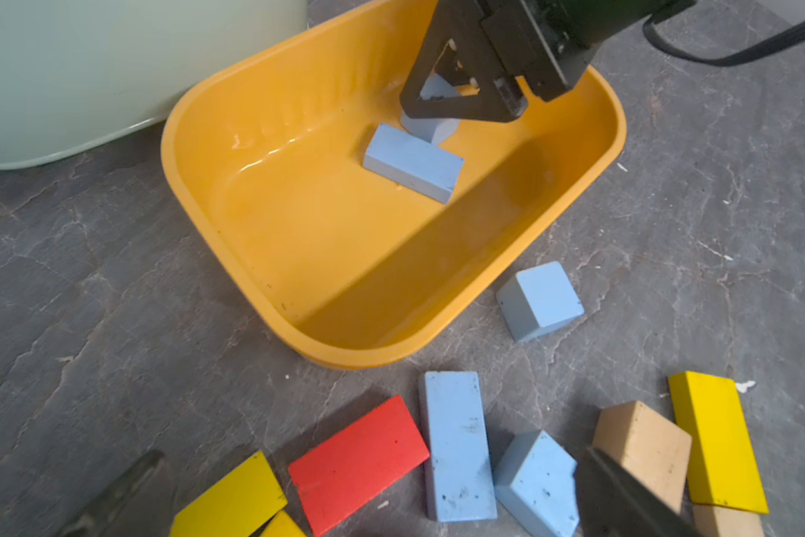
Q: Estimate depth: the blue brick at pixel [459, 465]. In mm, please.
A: 201 mm
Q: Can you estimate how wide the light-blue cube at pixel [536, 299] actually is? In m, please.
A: 0.040 m
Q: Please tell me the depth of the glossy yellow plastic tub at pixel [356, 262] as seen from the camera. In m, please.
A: 0.253 m
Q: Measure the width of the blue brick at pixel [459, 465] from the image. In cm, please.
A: 2.8 cm
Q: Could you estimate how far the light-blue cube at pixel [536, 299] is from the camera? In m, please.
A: 0.231 m
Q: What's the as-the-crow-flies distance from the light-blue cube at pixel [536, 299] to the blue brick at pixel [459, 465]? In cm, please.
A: 8.7 cm
